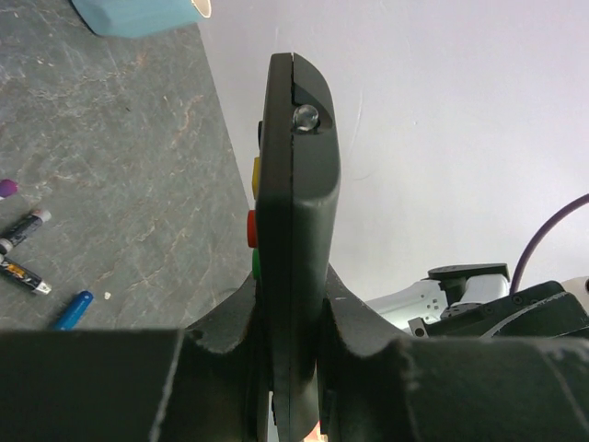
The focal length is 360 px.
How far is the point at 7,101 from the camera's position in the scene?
24.6 centimetres

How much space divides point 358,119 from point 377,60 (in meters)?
0.114

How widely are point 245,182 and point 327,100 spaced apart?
27.50 inches

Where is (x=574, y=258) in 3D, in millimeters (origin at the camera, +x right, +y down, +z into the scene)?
(594, 79, 773)

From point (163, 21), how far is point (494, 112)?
2.046 ft

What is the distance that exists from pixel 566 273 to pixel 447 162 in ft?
1.212

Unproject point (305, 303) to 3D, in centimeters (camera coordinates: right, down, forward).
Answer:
(0.1, 1.6, 7.2)

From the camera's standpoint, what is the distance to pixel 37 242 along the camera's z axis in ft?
0.808

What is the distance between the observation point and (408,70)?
0.689 m

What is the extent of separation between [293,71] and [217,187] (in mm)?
542

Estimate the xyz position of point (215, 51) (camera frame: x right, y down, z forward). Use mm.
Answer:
(-165, -332, 698)

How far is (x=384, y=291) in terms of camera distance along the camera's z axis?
832 millimetres

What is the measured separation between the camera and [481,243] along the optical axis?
30.74 inches

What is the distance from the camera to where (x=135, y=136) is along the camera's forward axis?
1.286 ft

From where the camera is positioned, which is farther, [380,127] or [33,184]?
[380,127]

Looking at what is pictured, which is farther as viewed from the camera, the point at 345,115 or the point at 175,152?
the point at 345,115

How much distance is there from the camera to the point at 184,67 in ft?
1.853

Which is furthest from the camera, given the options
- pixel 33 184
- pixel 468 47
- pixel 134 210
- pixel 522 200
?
pixel 522 200

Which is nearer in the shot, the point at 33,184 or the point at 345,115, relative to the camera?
the point at 33,184

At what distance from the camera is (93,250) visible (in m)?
0.296

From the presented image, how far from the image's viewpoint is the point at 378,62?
68.8cm

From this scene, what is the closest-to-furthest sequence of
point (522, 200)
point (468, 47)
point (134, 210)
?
1. point (134, 210)
2. point (468, 47)
3. point (522, 200)

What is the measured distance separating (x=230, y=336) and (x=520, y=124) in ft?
2.629
